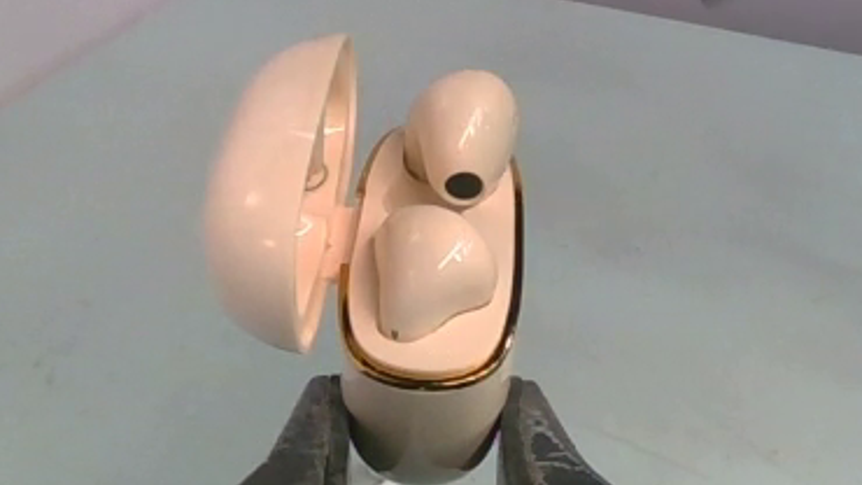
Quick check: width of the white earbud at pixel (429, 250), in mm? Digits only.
15

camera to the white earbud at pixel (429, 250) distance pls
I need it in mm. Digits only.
118

